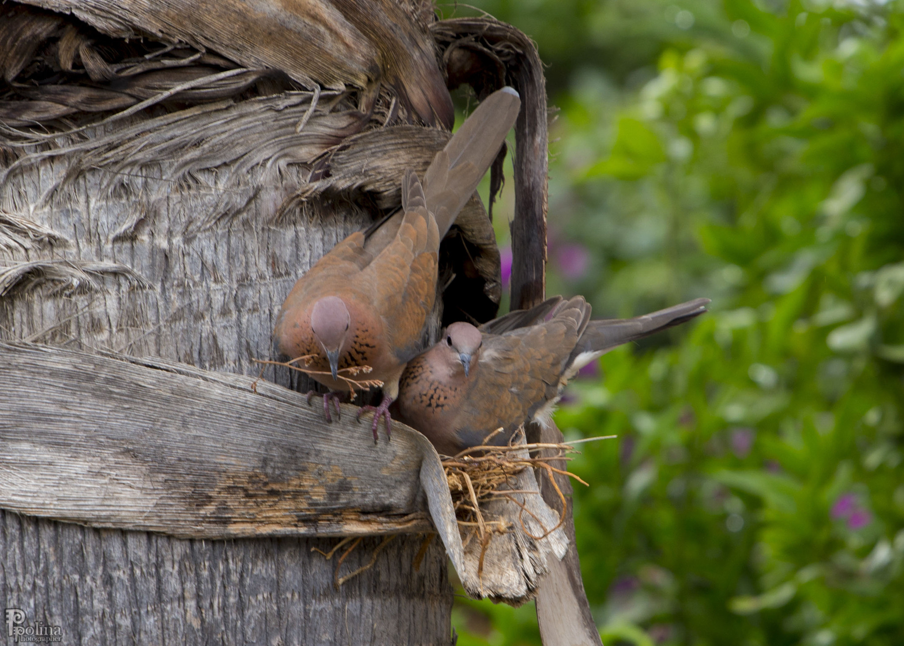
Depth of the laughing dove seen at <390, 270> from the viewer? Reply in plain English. Measured from the camera, the laughing dove seen at <390, 270> is 0.71 meters away.
